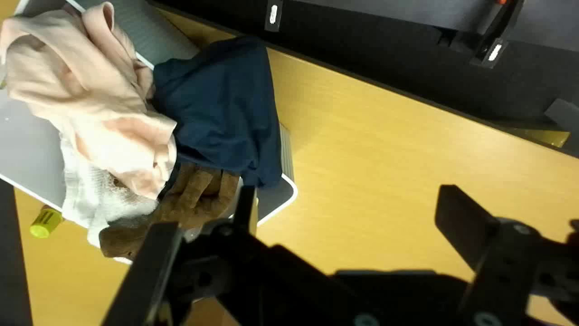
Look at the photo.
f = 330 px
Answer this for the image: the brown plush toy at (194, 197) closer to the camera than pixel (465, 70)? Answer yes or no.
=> yes
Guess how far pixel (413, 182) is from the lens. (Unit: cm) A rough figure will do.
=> 65
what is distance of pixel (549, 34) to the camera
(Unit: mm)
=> 496
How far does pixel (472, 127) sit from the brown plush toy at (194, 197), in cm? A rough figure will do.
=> 48
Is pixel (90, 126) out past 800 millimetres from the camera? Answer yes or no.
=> no
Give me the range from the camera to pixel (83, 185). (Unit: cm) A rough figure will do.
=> 49
